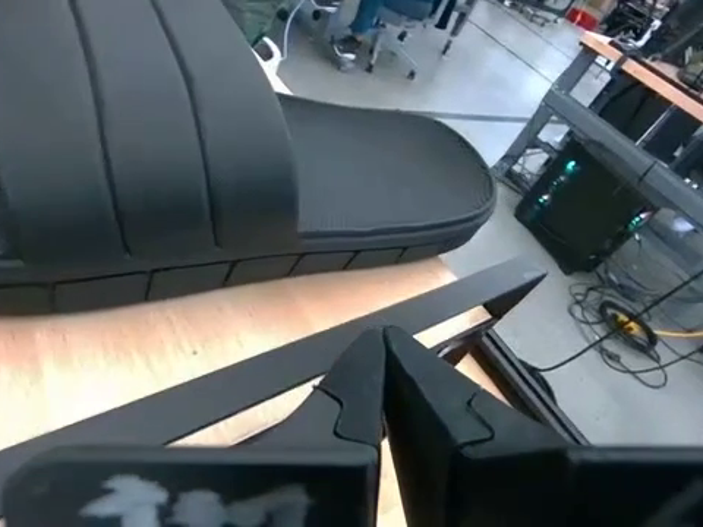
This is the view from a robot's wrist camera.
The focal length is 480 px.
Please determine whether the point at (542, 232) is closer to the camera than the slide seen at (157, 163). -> no
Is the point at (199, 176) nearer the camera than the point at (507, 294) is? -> yes
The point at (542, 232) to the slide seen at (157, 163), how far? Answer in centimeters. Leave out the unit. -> 245.1
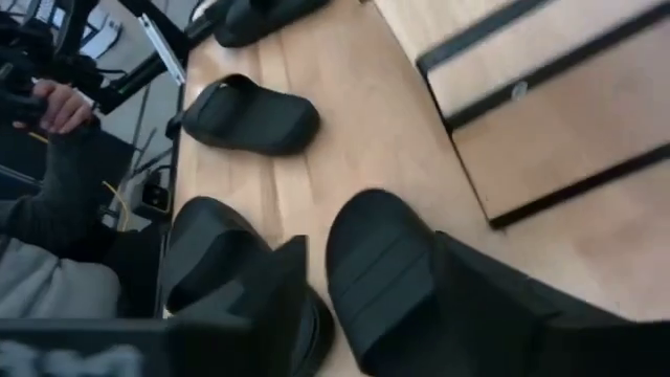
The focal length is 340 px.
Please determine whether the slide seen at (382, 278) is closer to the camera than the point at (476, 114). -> yes
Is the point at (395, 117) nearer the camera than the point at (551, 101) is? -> no
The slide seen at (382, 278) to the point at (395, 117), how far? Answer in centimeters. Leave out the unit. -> 20.1
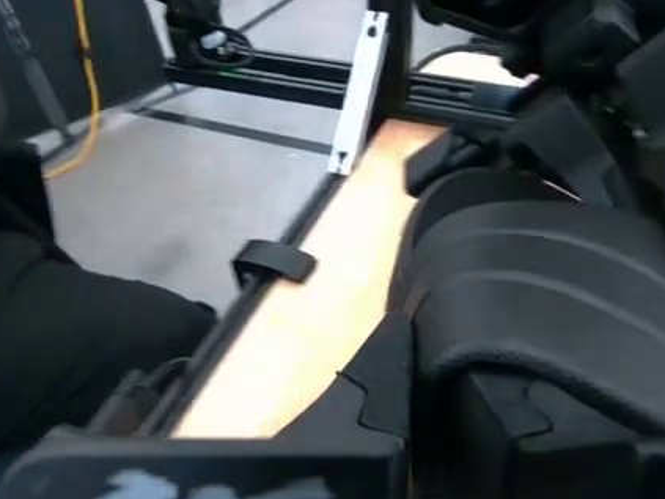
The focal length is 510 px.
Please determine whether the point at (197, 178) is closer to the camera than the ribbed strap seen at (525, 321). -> no
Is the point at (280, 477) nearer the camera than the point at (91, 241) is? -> yes
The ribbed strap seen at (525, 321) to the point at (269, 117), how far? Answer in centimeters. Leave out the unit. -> 239.3
